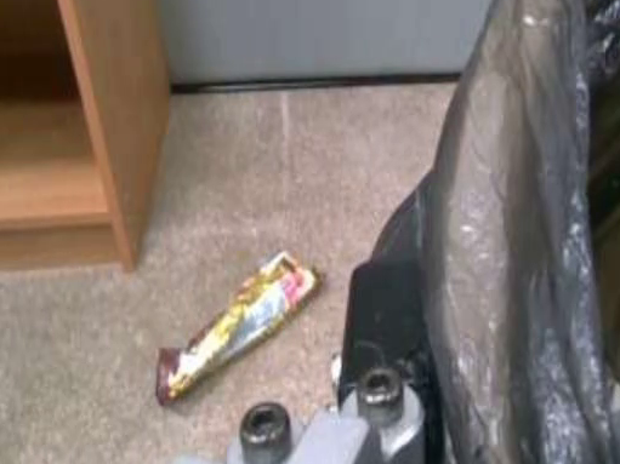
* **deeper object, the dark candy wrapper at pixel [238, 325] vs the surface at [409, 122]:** the surface at [409, 122]
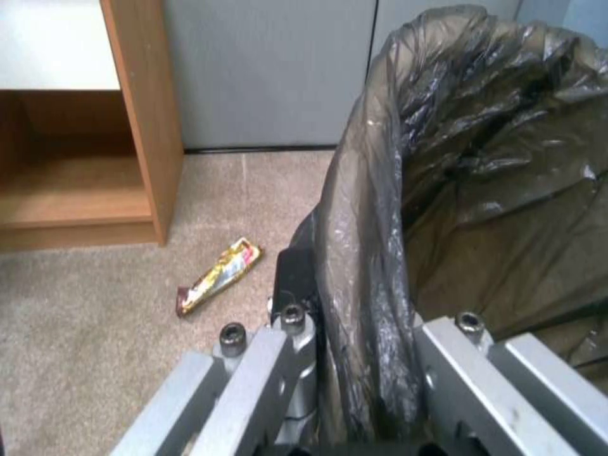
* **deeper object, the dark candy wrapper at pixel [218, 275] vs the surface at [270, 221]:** the surface at [270, 221]
